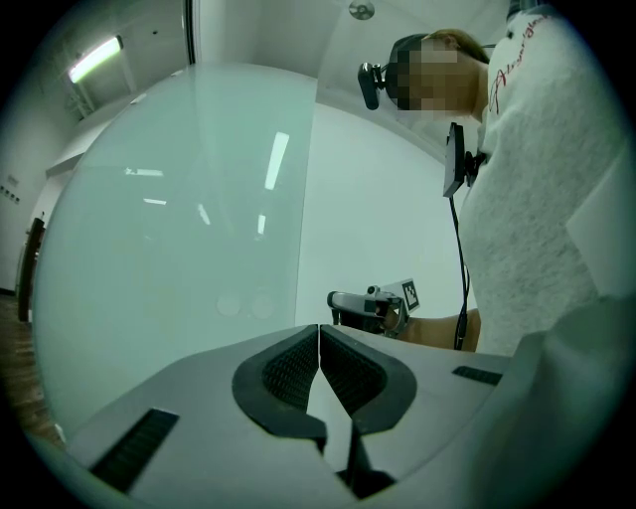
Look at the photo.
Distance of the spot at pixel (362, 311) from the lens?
22.5 centimeters.
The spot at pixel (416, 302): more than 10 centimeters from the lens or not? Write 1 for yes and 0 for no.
1
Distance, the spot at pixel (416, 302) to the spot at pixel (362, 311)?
15.0 centimeters.
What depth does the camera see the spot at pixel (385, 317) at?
24.8 centimeters.
